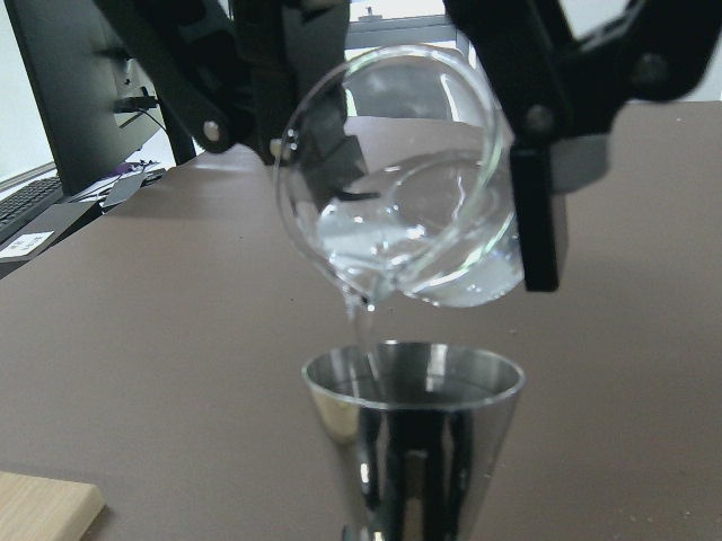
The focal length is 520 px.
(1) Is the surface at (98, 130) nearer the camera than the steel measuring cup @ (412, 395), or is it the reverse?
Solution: steel measuring cup @ (412, 395)
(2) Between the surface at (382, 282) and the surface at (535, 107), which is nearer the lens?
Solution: surface at (535, 107)
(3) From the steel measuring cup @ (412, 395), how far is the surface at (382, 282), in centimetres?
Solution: 3.7
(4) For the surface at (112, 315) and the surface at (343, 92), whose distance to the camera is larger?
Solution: surface at (112, 315)
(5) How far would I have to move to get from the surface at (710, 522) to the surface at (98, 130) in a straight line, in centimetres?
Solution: 86.3
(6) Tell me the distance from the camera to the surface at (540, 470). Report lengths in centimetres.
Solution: 29.6
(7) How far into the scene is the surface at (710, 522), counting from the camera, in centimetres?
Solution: 25.9
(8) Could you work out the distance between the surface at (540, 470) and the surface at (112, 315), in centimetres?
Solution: 39.3
